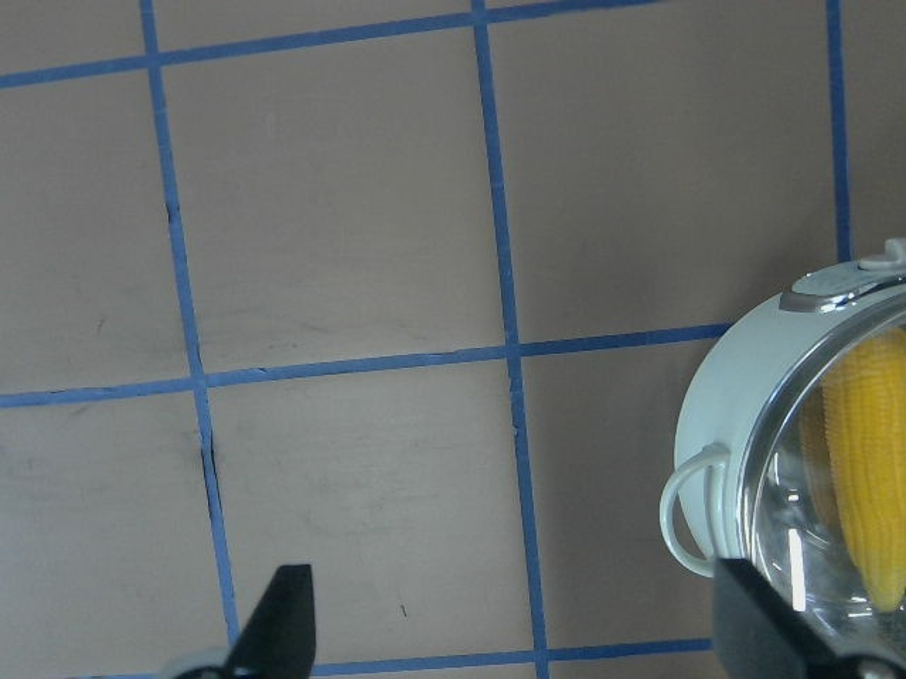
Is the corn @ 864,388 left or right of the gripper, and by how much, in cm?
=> Looks like 22.5 cm to the right.
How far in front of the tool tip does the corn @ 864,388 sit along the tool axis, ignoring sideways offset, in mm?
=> Approximately 221 mm.
